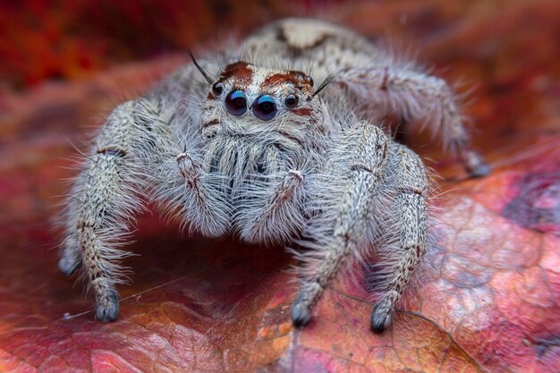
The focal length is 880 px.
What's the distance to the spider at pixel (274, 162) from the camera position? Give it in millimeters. Depth: 38 millimeters.
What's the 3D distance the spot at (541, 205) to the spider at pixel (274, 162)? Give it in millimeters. Looks like 12 millimeters.
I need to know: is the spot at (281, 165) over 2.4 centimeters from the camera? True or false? true
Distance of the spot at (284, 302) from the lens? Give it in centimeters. I'd say 3.5 centimeters.
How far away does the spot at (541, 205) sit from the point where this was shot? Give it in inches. 1.5 inches.
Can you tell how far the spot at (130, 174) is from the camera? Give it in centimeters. Around 3.9 centimeters.
